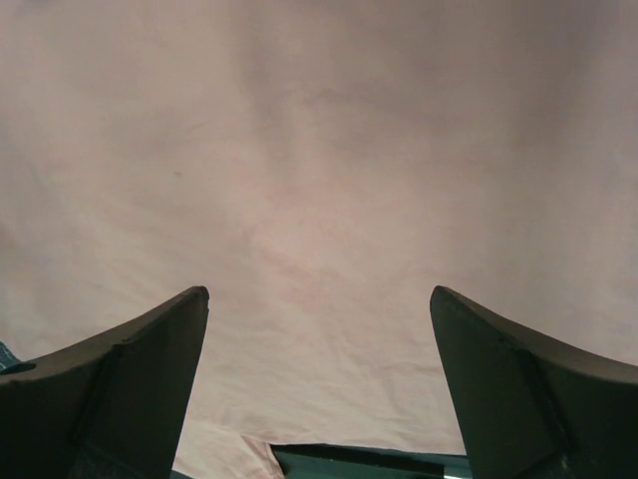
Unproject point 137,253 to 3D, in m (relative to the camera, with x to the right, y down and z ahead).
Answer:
(-0.155, 0.008, 0.323)

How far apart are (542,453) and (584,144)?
174 mm

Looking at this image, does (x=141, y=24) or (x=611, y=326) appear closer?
(x=141, y=24)

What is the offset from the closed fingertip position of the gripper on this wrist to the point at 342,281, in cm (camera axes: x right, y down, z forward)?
(1.6, 0.8, 13.4)

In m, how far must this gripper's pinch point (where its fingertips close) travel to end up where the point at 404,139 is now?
0.112

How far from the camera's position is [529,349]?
85mm

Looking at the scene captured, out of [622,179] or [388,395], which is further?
[388,395]

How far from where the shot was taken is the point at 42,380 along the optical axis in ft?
0.209

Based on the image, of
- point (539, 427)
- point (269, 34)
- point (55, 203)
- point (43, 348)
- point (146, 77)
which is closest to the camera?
point (539, 427)

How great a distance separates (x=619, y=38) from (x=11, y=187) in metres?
0.416

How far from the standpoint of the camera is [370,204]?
0.243 m

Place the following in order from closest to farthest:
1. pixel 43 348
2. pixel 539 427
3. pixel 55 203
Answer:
pixel 539 427 < pixel 55 203 < pixel 43 348

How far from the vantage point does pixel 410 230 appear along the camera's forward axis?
246mm

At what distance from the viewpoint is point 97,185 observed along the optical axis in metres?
0.293

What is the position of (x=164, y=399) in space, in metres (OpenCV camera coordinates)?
(-0.044, 0.044, 0.108)

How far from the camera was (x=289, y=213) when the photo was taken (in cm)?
26.2

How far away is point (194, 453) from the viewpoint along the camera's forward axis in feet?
1.649

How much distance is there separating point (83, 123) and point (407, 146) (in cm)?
21.8

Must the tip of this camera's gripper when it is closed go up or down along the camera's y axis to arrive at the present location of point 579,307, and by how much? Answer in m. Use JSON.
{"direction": "down", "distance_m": 0.021}

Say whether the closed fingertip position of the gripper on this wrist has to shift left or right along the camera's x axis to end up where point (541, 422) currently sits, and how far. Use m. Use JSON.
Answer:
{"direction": "right", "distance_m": 0.044}

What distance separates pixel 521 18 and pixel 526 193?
8.7 centimetres

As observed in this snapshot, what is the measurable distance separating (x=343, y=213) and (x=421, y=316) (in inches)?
3.86

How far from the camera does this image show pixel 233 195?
26.6 centimetres

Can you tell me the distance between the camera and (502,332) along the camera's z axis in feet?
0.316

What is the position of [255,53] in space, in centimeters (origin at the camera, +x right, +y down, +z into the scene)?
(-3.6, -10.3, 21.0)

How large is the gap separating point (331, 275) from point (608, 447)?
0.742 feet

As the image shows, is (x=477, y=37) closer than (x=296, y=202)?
Yes
